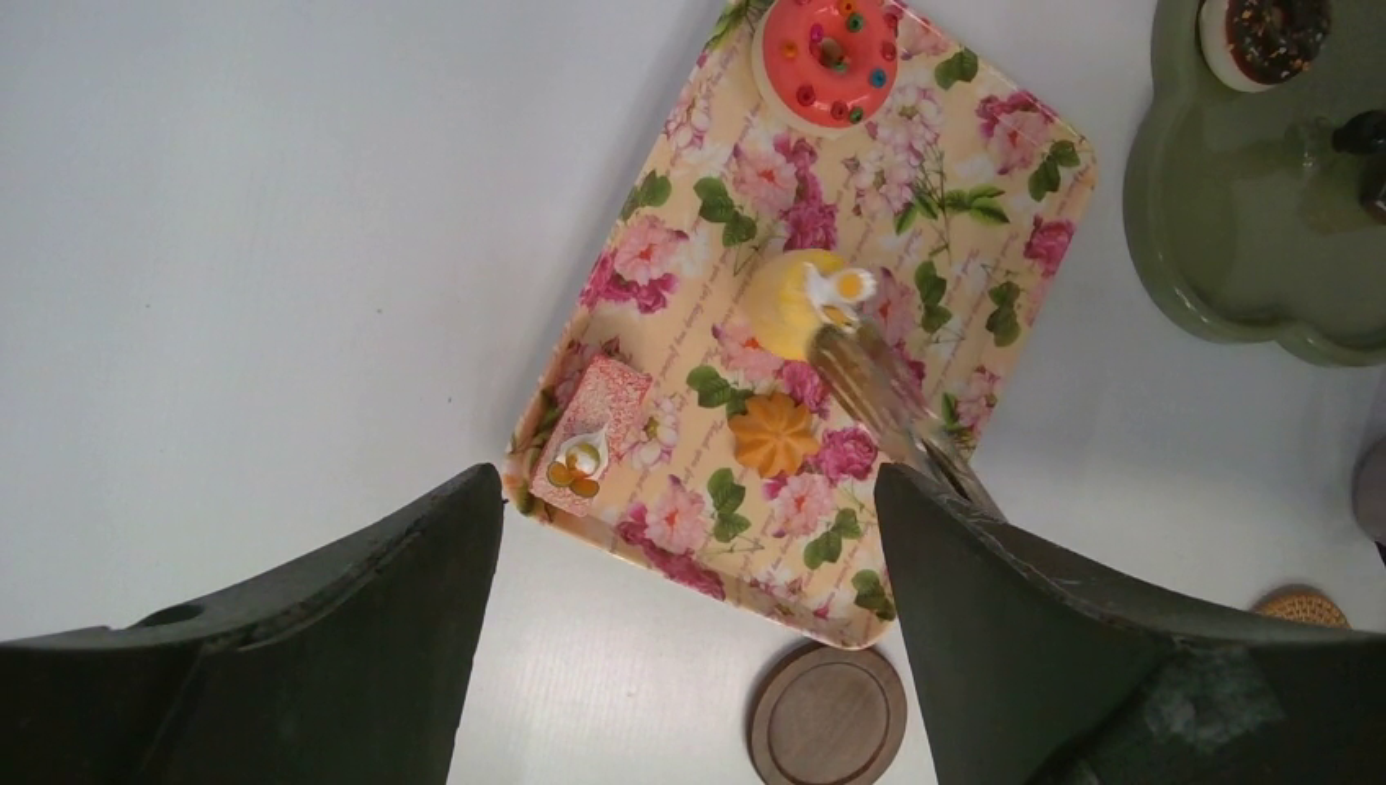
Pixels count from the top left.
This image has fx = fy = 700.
> How wide is the orange pastry at x=772, y=429 from the gripper's point of view in cm? Digits only.
3.8
> How far does the camera sit from the red donut at x=824, y=40 in cm? Digits only.
31.0
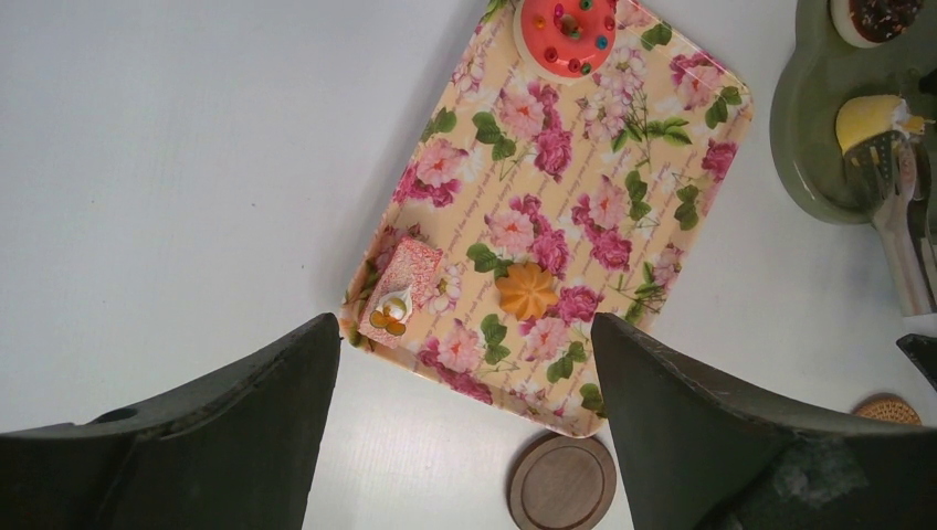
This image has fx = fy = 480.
> How far does the camera sit from the floral tray at x=564, y=177 in cm? Digits only.
33.7
